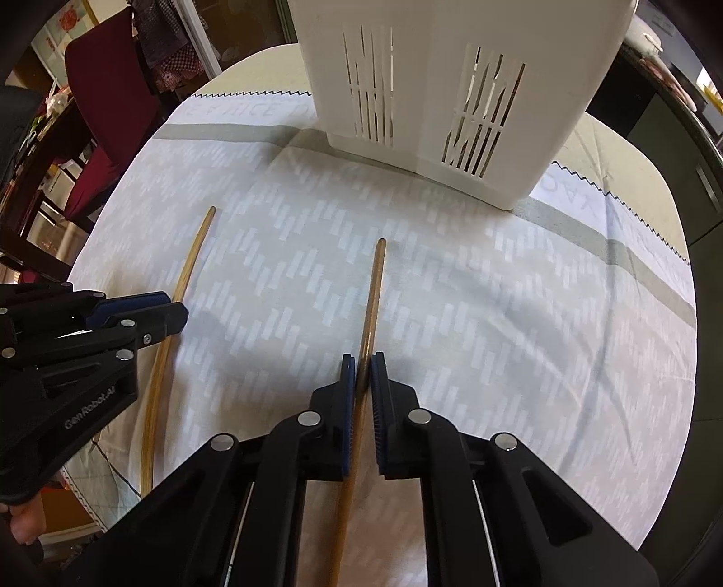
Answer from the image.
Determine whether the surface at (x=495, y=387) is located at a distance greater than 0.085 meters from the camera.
yes
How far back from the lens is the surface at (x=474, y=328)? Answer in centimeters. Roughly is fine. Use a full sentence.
The camera is separated from the surface at (x=474, y=328) by 13 centimeters.
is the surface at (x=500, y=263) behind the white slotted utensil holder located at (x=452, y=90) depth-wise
yes
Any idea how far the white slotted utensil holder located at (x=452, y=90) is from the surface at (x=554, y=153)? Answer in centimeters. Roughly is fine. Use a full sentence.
The surface at (x=554, y=153) lies at a distance from the white slotted utensil holder located at (x=452, y=90) of about 6 centimeters.
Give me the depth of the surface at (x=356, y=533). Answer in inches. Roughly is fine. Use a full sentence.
The surface at (x=356, y=533) sits 4 inches from the camera.
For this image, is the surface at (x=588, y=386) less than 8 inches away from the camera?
yes
